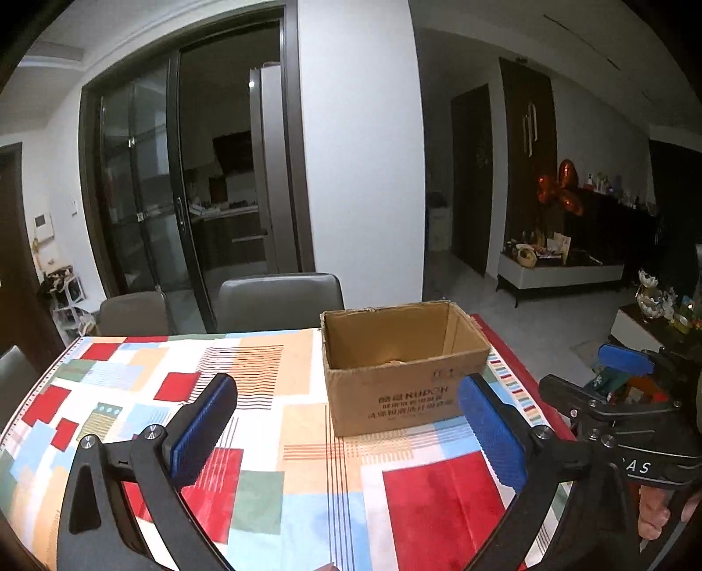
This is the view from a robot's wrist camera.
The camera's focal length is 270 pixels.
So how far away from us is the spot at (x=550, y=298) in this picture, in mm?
Roughly 2165 mm
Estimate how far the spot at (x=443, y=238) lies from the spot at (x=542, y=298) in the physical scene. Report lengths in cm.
Roughly 163.2 cm
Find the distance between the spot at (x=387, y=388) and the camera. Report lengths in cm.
Roughly 33.9 cm
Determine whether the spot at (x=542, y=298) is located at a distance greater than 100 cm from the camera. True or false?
True
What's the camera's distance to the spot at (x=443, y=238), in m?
Roughly 3.436 m
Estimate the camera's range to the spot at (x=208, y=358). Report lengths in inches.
Roughly 23.0 in
